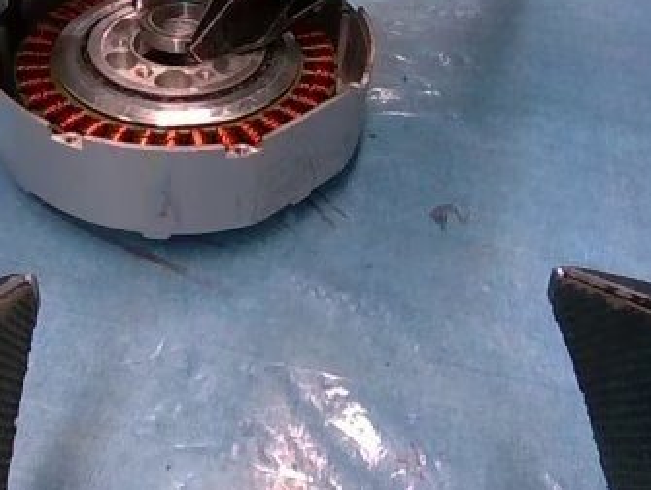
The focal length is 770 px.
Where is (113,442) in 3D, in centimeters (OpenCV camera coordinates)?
(-3.8, 3.6, 13.5)

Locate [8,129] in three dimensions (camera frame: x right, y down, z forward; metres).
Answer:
(-0.068, -0.025, 0.157)

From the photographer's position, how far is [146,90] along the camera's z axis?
0.538 feet

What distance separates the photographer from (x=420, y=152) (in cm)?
20.2

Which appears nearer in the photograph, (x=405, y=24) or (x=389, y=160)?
(x=389, y=160)

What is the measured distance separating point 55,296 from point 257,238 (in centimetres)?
4.7

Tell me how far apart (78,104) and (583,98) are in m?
0.144

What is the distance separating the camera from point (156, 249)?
0.553 feet

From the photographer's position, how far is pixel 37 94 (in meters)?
0.166

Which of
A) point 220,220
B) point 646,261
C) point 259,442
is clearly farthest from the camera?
point 646,261

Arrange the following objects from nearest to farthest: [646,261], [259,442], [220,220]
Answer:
1. [259,442]
2. [220,220]
3. [646,261]

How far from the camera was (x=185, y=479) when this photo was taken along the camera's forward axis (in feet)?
0.435

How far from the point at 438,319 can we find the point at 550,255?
1.37 inches

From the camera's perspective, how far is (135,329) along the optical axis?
0.153m

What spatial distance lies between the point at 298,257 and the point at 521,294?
4.9 centimetres

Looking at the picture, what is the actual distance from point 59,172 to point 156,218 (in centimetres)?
2.3

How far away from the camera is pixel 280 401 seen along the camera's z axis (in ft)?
0.477

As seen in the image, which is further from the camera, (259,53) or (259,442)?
(259,53)

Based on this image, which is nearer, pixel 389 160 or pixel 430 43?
pixel 389 160

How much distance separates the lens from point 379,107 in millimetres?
213

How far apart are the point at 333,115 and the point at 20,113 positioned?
0.065 metres

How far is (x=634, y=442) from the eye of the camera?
3.58 inches

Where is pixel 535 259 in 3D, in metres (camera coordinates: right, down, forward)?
(0.047, 0.003, 0.179)
